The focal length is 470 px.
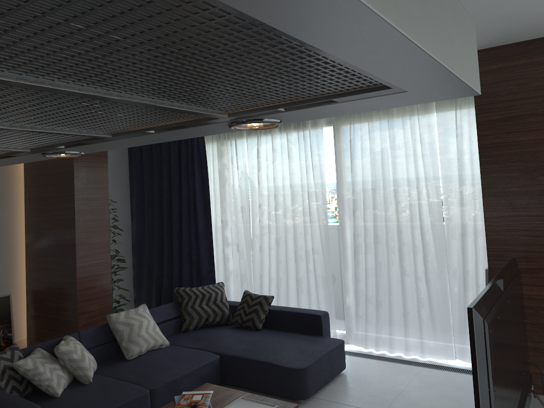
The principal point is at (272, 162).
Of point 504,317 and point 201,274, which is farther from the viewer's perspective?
point 201,274

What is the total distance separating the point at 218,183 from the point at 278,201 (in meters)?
1.02

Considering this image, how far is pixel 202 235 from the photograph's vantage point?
6339 mm

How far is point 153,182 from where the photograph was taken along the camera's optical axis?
22.8 feet

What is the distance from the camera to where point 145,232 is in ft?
23.0

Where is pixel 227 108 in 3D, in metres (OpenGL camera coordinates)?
(-0.04, 0.04, -0.39)

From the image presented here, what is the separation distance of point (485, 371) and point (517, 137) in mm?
1584

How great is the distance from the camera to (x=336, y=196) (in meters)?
5.45

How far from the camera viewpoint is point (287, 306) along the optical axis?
564 centimetres

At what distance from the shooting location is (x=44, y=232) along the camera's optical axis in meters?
5.55

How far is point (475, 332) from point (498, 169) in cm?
145

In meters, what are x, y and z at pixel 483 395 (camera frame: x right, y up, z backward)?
(0.74, -0.82, -1.65)

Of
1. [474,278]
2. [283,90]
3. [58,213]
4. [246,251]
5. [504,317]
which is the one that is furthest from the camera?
[246,251]

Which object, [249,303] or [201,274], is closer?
[249,303]

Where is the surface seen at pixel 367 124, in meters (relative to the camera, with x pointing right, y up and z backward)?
(1.05, 0.42, -5.13)

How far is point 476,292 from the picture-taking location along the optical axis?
4423 millimetres

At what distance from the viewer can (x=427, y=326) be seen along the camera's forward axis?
4704 mm

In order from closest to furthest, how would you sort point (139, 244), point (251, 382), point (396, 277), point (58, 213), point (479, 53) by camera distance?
1. point (479, 53)
2. point (251, 382)
3. point (396, 277)
4. point (58, 213)
5. point (139, 244)

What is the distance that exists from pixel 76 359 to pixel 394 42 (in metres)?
4.15

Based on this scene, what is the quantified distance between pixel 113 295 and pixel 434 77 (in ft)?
23.6

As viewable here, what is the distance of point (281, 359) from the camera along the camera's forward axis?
4.05m

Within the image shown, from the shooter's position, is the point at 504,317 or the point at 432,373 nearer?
the point at 504,317

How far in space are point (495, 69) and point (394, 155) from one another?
2081 millimetres
